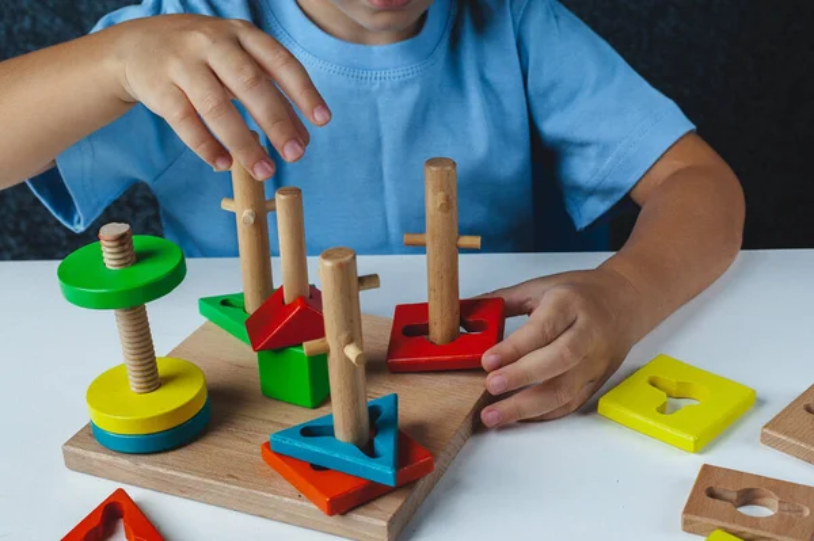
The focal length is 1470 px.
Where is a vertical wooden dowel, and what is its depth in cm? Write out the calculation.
Pixel: (338, 341)
Endpoints: (335, 248), (353, 444)
Size in pixels = √((353 - 335)² + (444 - 248)²) = 197 px
True size ≈ 8.4 cm
Depth = focal length × true size / size in pixels = 1470 × 8.4 / 197 = 62.7 cm
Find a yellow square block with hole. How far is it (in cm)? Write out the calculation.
Pixel: (677, 384)
Endpoints: (600, 399), (753, 404)
Size in pixels = √((753 - 600)² + (404 - 399)²) = 153 px
True size ≈ 7.3 cm
Depth = focal length × true size / size in pixels = 1470 × 7.3 / 153 = 70.1 cm
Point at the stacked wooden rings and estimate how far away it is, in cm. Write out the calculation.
Pixel: (144, 376)
Endpoints: (111, 224), (158, 449)
Size in pixels = √((158 - 111)² + (449 - 224)²) = 230 px
True size ≈ 10.5 cm
Depth = focal length × true size / size in pixels = 1470 × 10.5 / 230 = 67.1 cm
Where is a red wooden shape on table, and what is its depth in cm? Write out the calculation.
Pixel: (345, 484)
Endpoints: (286, 480), (434, 467)
Size in pixels = √((434 - 286)² + (480 - 467)²) = 149 px
True size ≈ 6.4 cm
Depth = focal length × true size / size in pixels = 1470 × 6.4 / 149 = 63.1 cm
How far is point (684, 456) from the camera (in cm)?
67.6
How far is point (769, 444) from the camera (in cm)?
67.7
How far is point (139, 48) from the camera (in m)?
0.75
